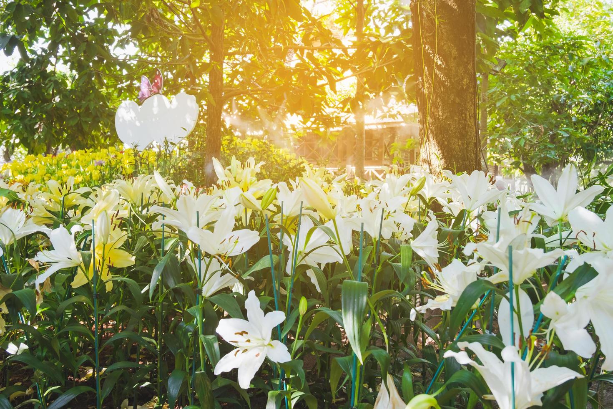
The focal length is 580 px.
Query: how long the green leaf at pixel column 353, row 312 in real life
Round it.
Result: Roughly 0.2 m
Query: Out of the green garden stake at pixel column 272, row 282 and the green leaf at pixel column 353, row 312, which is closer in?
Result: The green leaf
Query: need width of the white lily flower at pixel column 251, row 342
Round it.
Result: Roughly 0.2 m
